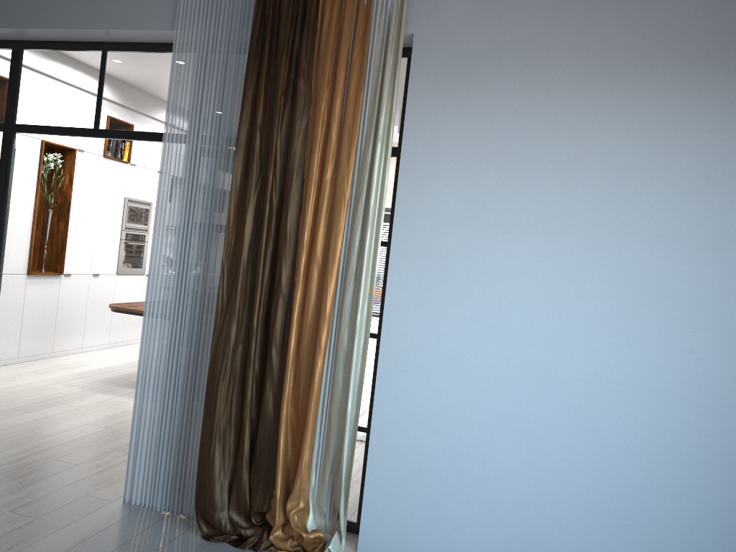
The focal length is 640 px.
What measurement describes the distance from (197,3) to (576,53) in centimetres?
208

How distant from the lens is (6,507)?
3376mm

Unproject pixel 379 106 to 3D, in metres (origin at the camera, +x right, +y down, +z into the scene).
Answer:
(0.06, -0.78, 3.27)

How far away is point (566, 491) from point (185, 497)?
2014 millimetres

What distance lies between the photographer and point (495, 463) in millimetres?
3125

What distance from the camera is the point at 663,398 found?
9.62 ft

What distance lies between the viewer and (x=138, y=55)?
398 centimetres

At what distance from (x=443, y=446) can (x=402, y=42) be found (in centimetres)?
206

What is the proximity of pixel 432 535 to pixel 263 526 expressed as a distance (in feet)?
2.83

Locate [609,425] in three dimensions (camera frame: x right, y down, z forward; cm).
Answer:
(114, 78, 299)

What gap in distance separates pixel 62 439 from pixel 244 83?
9.62ft

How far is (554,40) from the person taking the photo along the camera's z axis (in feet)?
10.2

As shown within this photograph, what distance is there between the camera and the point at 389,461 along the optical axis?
10.7ft

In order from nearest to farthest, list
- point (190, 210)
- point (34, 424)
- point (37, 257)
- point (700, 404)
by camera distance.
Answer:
point (700, 404) < point (190, 210) < point (34, 424) < point (37, 257)

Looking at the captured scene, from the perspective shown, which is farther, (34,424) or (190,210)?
(34,424)

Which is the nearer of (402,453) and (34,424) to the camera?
(402,453)

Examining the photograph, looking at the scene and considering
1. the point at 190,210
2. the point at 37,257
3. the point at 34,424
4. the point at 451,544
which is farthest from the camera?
the point at 37,257

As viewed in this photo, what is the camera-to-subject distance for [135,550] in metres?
3.08

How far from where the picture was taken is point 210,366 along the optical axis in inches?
130

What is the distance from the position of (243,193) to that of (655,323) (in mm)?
2126

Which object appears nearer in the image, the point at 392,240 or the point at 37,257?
the point at 392,240

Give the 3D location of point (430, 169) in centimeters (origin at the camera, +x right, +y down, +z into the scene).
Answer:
(32, -46, 325)

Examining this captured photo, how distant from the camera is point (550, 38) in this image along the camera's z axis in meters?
3.11
